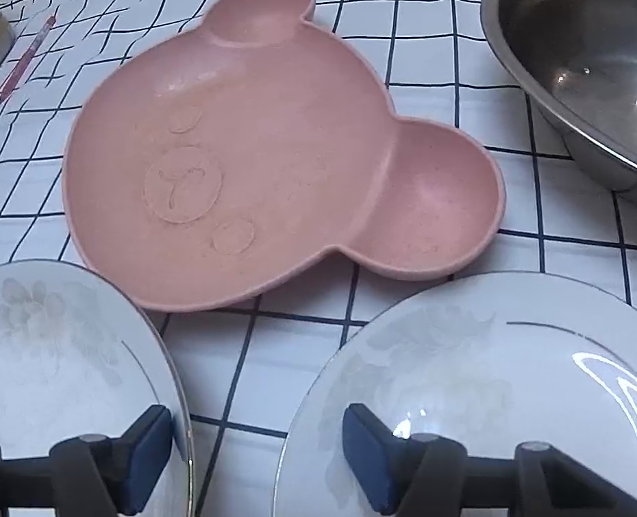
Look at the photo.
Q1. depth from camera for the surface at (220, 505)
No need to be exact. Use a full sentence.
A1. The distance from the camera to the surface at (220, 505) is 165 millimetres.

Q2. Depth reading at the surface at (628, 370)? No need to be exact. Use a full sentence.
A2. As far as I can tell, the surface at (628, 370) is 159 millimetres from the camera.

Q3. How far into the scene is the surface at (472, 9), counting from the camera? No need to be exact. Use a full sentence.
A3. The depth of the surface at (472, 9) is 294 millimetres.

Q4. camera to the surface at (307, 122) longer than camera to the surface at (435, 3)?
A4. no

